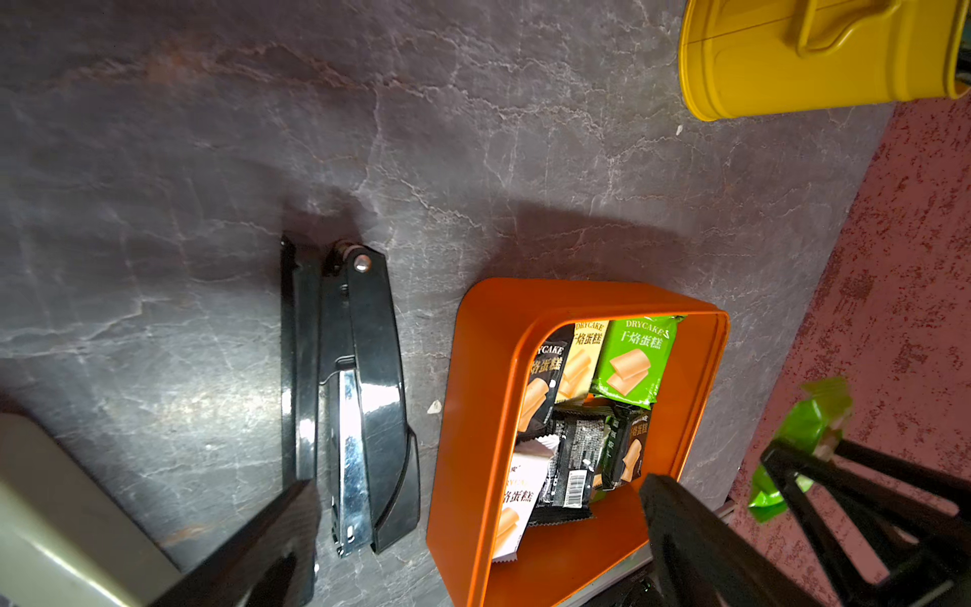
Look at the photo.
Prompt: Starting at the long black metal stapler in the picture, which direction, right or left, leads horizontally to the green packet at [638, 340]?
[A] left
[B] right
Response: B

Prompt: To put a marker next to the long black metal stapler on the side farthest from the green packet at [638, 340], should it go on the right or left of the long black metal stapler in the photo?
[A] right
[B] left
Response: B

Prompt: Which statement about distance from the camera is true: the long black metal stapler is nearer or the green packet at [638, 340] is nearer?
[A] the green packet is nearer
[B] the long black metal stapler is nearer
Response: B

